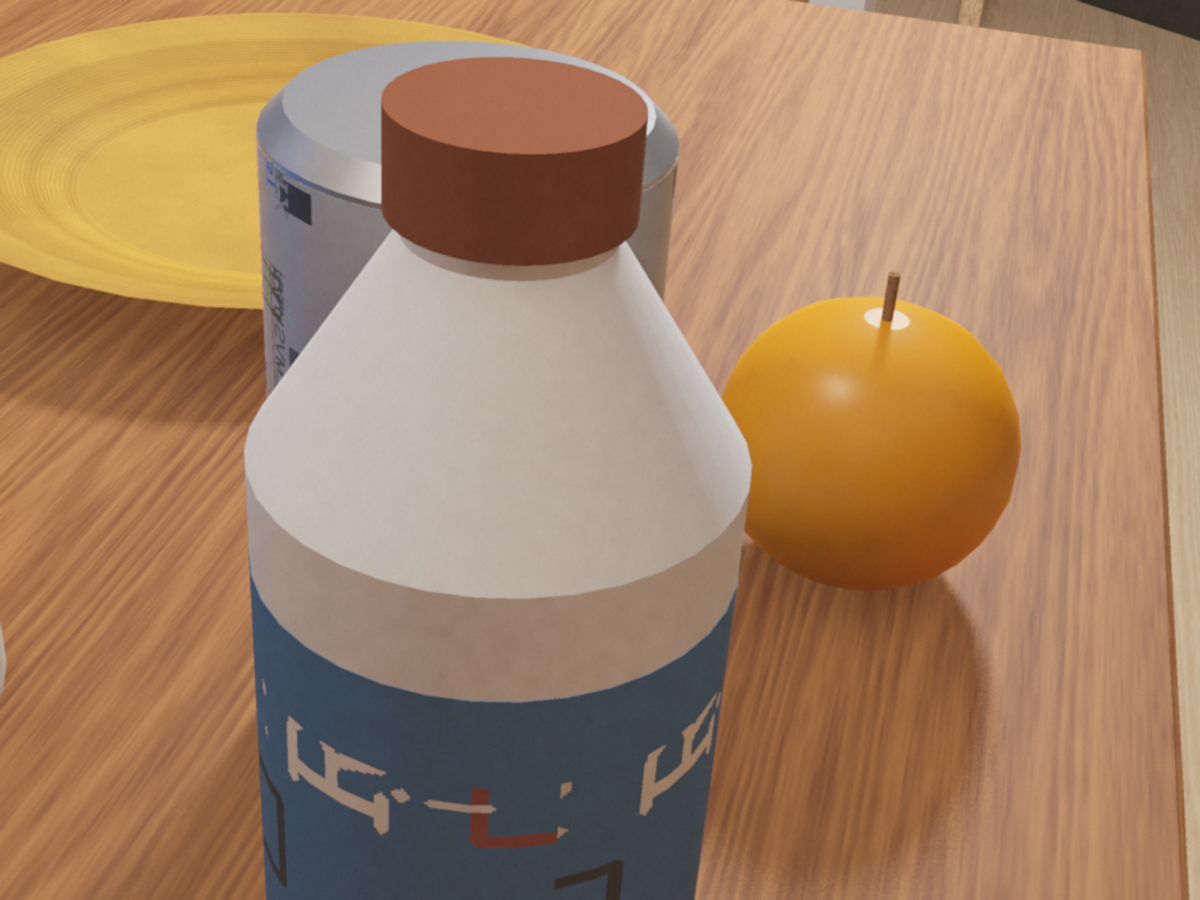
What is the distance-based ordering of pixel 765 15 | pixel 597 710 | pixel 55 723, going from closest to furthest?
pixel 597 710
pixel 55 723
pixel 765 15

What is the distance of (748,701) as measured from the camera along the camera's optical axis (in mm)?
339

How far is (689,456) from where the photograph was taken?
202 mm

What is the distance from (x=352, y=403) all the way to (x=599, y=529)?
0.03 metres

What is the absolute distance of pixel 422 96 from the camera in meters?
0.19

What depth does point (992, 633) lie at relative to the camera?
0.36 metres

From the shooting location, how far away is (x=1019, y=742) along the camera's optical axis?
13.15 inches

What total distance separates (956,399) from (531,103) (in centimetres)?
17.0

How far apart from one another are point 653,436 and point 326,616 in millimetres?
43

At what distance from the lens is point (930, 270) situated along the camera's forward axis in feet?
1.68

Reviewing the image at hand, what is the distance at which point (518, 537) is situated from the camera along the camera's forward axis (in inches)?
7.49

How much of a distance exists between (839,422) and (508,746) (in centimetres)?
15.3

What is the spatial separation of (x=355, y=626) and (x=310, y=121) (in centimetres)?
9.3

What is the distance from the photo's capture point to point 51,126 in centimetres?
53.7

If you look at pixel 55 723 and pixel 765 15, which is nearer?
pixel 55 723

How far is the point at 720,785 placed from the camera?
0.32 m

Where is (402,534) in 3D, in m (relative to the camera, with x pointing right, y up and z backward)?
(-0.022, -0.009, -0.191)

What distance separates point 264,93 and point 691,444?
1.375 feet

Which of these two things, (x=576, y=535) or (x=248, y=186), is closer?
(x=576, y=535)

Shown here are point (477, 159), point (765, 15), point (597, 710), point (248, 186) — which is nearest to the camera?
point (477, 159)

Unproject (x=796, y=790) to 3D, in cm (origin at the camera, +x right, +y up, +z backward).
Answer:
(3.6, -6.3, -31.8)

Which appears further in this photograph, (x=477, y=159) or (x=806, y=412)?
(x=806, y=412)

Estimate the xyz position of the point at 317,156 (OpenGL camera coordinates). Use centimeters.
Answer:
(-4.1, 4.3, -24.9)
